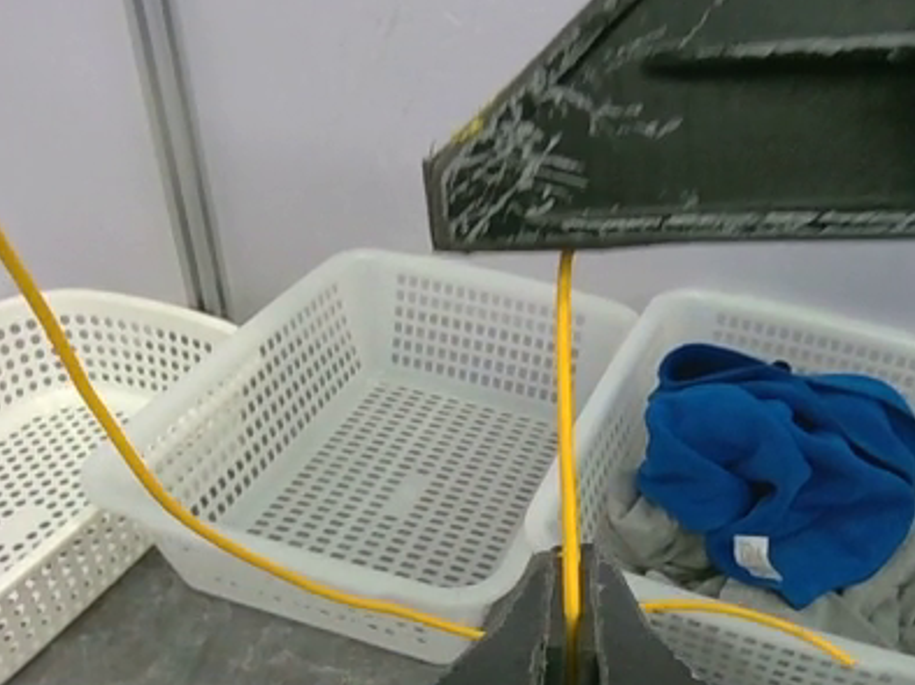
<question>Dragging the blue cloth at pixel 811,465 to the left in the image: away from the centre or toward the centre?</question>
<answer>toward the centre</answer>
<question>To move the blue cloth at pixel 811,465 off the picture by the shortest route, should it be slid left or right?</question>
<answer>right</answer>
